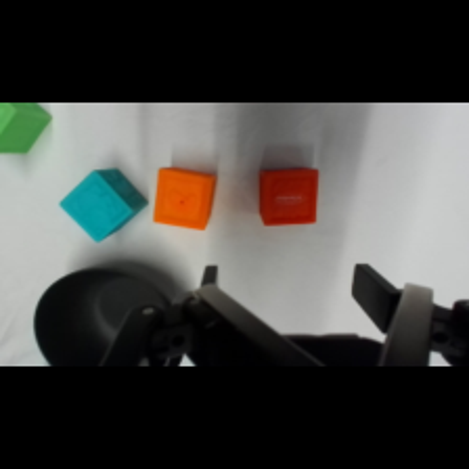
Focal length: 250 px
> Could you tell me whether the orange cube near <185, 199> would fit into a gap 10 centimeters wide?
yes
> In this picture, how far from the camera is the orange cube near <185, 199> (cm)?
~26.0 centimeters
